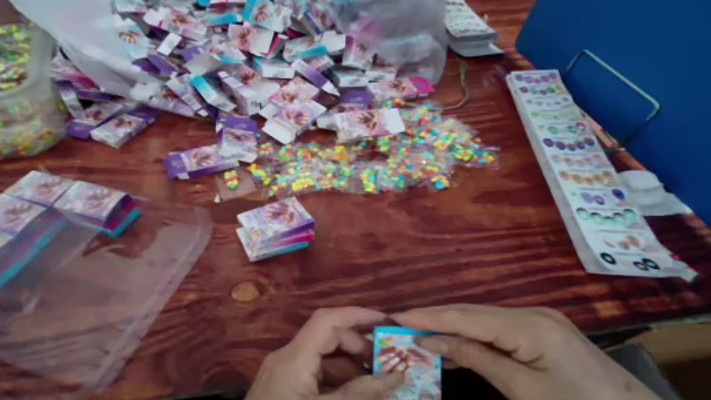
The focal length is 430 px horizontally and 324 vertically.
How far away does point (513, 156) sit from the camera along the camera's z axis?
1.737 feet

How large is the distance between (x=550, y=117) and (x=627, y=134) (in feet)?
0.272

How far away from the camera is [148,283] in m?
0.384

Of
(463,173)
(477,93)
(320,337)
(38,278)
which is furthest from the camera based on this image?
(477,93)

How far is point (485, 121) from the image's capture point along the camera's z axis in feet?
1.884

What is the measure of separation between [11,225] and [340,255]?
305 mm

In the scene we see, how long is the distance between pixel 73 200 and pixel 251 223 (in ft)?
0.580

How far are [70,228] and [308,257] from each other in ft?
0.833

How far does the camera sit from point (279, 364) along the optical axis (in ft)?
0.863

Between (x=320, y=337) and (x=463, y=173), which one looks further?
(x=463, y=173)

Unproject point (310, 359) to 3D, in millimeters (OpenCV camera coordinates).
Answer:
(-28, 122, 264)

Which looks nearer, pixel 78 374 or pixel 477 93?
pixel 78 374

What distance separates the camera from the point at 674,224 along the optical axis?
48.2cm

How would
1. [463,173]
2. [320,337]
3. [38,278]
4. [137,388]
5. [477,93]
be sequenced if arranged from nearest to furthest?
[320,337] → [137,388] → [38,278] → [463,173] → [477,93]

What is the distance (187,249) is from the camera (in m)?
0.408

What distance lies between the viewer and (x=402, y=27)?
55.3 centimetres

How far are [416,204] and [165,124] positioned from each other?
0.340 m

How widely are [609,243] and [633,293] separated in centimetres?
5.9

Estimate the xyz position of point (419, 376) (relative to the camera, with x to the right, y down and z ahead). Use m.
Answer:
(0.037, 0.143, 0.294)

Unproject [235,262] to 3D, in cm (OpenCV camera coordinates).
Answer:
(-11.4, 7.8, 40.5)

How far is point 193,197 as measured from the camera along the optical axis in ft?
1.480

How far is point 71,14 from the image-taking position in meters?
0.423

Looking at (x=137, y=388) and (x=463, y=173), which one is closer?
(x=137, y=388)
